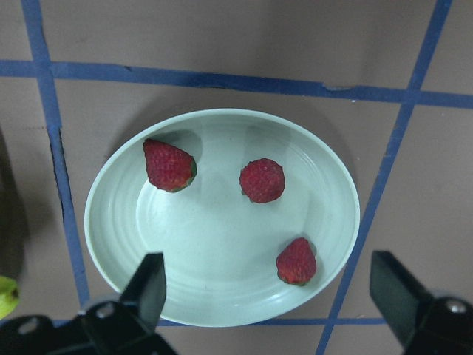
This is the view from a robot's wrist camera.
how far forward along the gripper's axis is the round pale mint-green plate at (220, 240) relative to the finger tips The round pale mint-green plate at (220, 240): 11.2 centimeters.
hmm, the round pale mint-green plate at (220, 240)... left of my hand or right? My answer: left.
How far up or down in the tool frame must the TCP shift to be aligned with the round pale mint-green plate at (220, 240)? Go 3.7 centimeters down.
